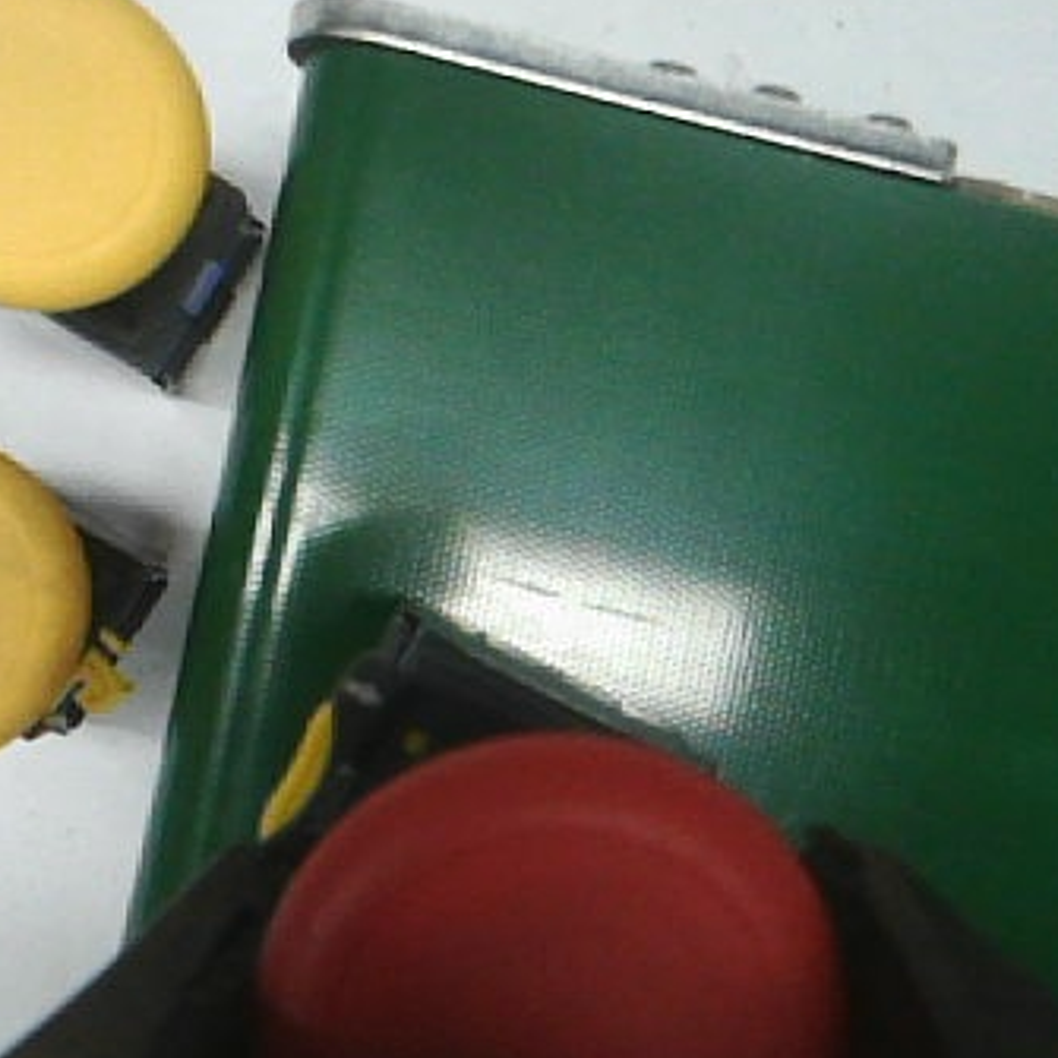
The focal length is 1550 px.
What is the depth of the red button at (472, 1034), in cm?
9.7
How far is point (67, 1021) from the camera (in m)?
0.084
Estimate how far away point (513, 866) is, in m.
0.098
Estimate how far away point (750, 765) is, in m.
0.190
